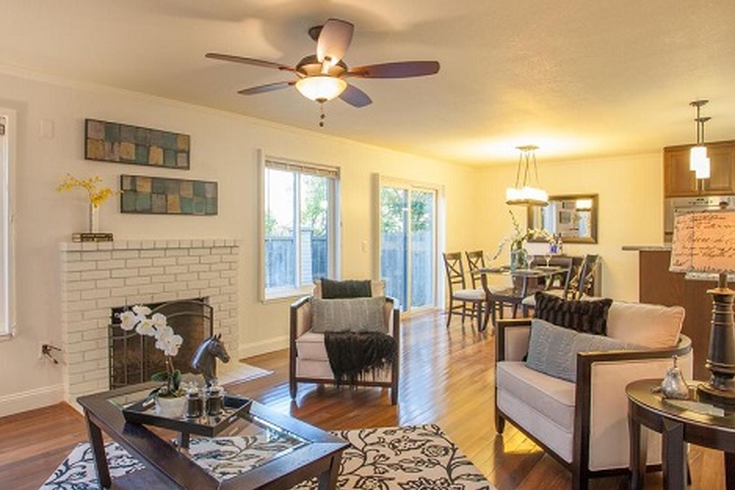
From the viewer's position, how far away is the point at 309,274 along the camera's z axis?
5451mm

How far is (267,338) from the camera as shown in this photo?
4.89 m

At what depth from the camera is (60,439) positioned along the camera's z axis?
2.79m

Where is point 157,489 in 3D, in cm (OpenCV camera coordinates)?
(-94, 108, 207)

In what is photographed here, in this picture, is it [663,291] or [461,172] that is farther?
[461,172]

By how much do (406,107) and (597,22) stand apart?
1.90 metres

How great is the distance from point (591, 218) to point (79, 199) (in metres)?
6.78

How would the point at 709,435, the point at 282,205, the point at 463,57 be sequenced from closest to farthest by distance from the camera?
the point at 709,435 < the point at 463,57 < the point at 282,205

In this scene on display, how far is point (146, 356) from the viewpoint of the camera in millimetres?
3707

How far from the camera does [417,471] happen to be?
2.56 meters

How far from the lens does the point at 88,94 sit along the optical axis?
3.46m

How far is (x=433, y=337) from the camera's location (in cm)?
570

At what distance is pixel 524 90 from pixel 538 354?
214cm

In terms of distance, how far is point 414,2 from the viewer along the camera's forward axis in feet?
7.65

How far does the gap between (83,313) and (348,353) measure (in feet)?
6.52

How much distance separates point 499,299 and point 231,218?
3182 millimetres

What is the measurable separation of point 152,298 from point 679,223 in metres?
3.54

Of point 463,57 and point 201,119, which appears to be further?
point 201,119

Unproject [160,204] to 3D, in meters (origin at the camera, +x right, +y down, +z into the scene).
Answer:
(-1.77, -0.35, 3.91)

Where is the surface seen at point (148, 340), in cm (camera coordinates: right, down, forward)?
(-178, 77, 373)

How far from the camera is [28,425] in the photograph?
117 inches

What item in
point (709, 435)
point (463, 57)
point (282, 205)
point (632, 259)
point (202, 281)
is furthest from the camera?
point (632, 259)
